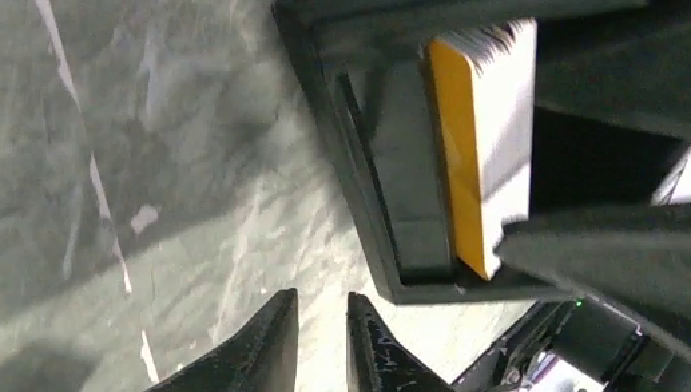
Question: Say the depth of pixel (108, 281).
[A] 48.6 centimeters
[B] 14.5 centimeters
[C] 89.1 centimeters
[D] 26.5 centimeters
Answer: B

Question: What depth would a depth sensor at the camera report for pixel (58, 278)?
[A] 45.1 centimeters
[B] 24.5 centimeters
[C] 13.3 centimeters
[D] 7.3 centimeters
Answer: C

Question: Which would the camera see as farther away: pixel (664, 145) or pixel (342, 333)?
[A] pixel (342, 333)
[B] pixel (664, 145)
Answer: A

Question: Tell me if pixel (257, 64) is farther away than pixel (134, 27).
[A] Yes
[B] No
Answer: A

Question: What's the range from the camera to pixel (686, 297)?
[A] 6.9 centimeters
[B] 13.1 centimeters
Answer: B

Question: How far is pixel (664, 145) from pixel (108, 281)?
[A] 18.8 centimeters
[B] 80.0 centimeters
[C] 165.0 centimeters
[D] 38.8 centimeters
Answer: A

